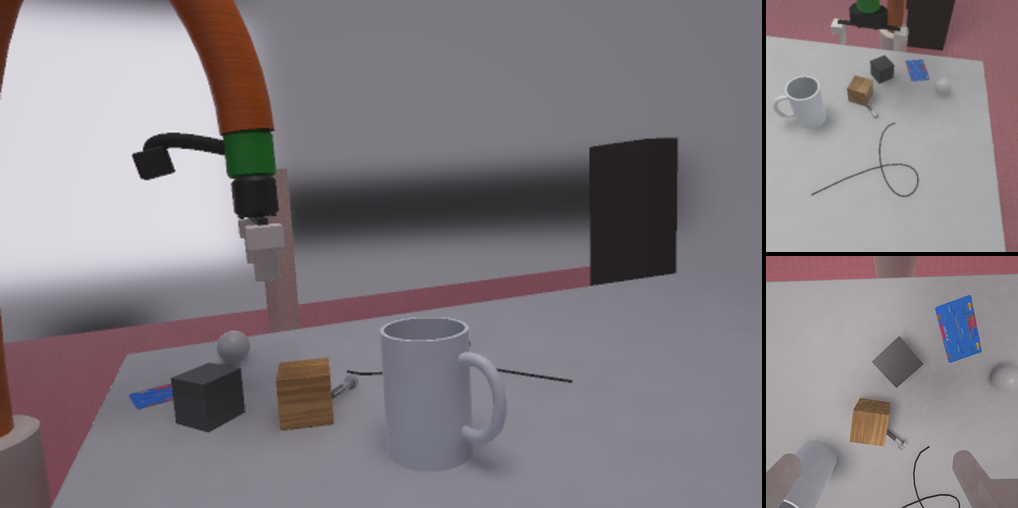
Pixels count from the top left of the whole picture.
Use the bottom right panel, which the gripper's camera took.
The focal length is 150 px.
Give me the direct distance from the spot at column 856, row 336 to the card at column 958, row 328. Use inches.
It comes to 6.1 inches.

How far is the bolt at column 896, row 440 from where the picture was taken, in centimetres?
It's roughly 25.6 centimetres from the lens.

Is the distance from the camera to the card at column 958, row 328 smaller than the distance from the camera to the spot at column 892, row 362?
no

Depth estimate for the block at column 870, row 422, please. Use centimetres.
About 20.5 centimetres.

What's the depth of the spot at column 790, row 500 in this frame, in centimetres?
Close to 16.8 centimetres.

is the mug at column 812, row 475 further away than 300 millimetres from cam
no

